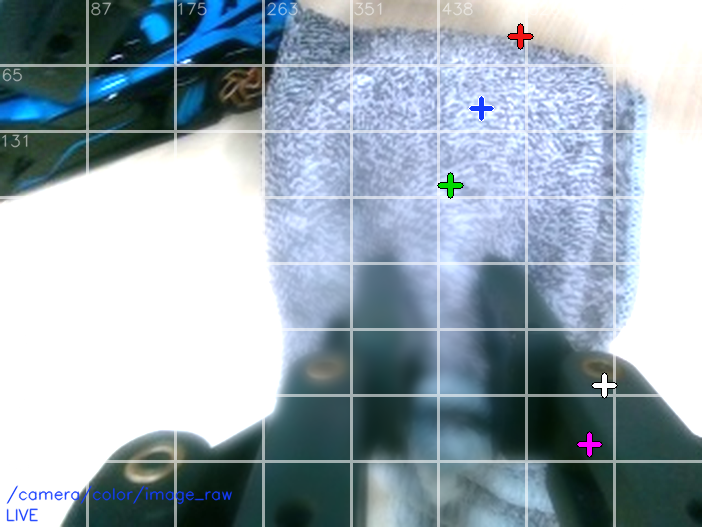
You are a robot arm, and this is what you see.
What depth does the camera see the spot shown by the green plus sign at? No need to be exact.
It's roughly 104 mm from the lens.

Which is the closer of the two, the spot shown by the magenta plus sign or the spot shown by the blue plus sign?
the spot shown by the magenta plus sign

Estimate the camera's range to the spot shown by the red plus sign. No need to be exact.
The camera is 189 mm from the spot shown by the red plus sign.

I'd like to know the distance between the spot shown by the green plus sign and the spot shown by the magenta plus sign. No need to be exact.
I'd say 61 mm.

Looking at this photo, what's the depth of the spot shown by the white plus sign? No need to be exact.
It's about 64 mm away.

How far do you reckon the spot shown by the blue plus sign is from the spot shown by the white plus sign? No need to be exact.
That's roughly 77 mm.

